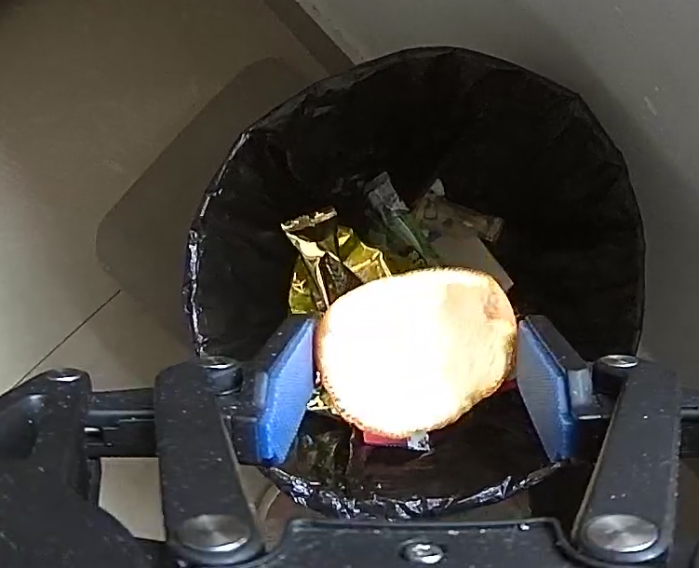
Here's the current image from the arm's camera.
Query: Along the viewing direction, how far away is the spot at (192, 398)?
Result: 3.7 in
Query: Depth-wise, the spot at (492, 202) or the spot at (623, 454): which comes first?
Result: the spot at (623, 454)
Query: Is distance camera to the spot at (65, 211) smaller than 50 in?
Result: yes
